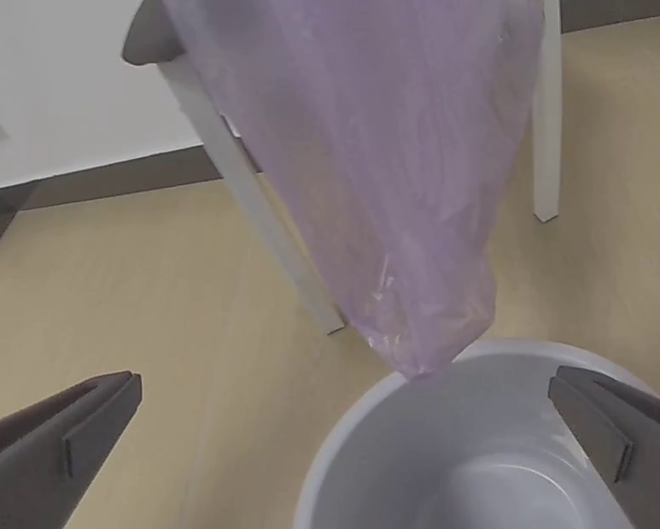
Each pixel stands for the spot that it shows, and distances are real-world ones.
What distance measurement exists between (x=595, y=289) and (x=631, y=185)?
0.621 ft

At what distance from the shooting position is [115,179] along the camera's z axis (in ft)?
3.048

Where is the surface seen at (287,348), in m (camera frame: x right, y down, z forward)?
(-0.057, 0.114, 0.609)

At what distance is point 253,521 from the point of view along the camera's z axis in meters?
0.486

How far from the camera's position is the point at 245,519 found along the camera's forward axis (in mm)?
490

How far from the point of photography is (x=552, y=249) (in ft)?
1.832

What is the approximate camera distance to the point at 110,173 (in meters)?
0.914

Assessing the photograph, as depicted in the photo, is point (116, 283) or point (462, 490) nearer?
point (462, 490)

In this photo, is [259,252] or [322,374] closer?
[322,374]

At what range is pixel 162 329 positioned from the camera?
27.41 inches

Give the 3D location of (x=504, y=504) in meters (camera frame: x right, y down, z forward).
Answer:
(0.170, 0.248, 0.417)

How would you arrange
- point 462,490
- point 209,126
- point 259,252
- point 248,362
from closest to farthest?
point 209,126 → point 462,490 → point 248,362 → point 259,252

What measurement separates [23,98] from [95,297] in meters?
0.451

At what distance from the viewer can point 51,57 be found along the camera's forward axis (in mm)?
690

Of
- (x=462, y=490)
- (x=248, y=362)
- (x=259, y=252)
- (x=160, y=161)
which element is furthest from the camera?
(x=160, y=161)

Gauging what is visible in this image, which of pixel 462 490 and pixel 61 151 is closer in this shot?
pixel 462 490

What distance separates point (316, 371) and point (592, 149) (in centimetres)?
53.6

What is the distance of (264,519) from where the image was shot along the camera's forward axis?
48.4cm

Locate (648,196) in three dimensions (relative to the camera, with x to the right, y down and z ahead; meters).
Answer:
(0.456, -0.076, 0.544)

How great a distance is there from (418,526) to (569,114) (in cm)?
66.6

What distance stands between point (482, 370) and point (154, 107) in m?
0.731

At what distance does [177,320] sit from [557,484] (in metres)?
0.565

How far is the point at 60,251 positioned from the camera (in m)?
0.919
